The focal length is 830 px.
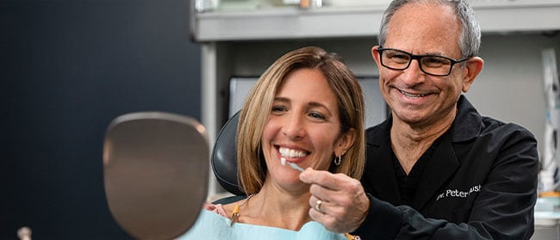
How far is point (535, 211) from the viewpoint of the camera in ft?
8.81

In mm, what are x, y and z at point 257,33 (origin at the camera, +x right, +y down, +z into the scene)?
(-84, -316, 3035)

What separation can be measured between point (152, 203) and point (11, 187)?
12.2 ft

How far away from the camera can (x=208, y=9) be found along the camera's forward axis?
121 inches

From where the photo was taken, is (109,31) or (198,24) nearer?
(198,24)

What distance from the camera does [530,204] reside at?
5.43ft

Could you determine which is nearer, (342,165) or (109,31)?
(342,165)

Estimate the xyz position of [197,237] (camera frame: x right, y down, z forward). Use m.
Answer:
(-0.15, 0.22, 1.52)

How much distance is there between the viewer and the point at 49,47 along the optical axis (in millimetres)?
4117

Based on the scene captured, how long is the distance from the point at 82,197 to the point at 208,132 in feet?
4.07

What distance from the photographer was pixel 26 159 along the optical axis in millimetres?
4148

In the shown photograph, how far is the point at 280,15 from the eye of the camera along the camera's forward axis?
9.92 feet

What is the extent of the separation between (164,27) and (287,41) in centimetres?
93

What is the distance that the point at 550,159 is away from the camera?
294cm

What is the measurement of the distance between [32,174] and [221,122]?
1401mm

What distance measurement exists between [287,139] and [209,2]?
1656mm

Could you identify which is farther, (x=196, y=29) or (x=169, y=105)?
(x=169, y=105)

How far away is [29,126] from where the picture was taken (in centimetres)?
416

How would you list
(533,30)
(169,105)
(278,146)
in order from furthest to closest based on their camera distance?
(169,105) > (533,30) > (278,146)

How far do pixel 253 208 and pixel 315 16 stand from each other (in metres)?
1.50

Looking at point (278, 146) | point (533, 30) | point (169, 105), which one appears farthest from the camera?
point (169, 105)

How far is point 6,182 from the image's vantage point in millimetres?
4156

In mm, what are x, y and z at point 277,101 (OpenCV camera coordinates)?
(-4, -34, 1558)
